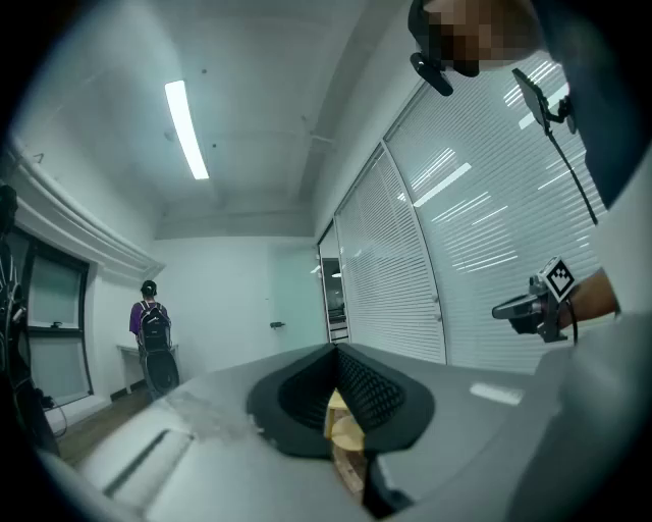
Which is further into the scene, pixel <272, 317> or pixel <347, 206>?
pixel <272, 317>
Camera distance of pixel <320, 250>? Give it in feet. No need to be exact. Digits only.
9
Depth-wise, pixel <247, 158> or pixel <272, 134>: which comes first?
pixel <272, 134>
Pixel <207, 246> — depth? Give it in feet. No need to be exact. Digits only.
7
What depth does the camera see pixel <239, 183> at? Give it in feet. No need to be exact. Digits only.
8
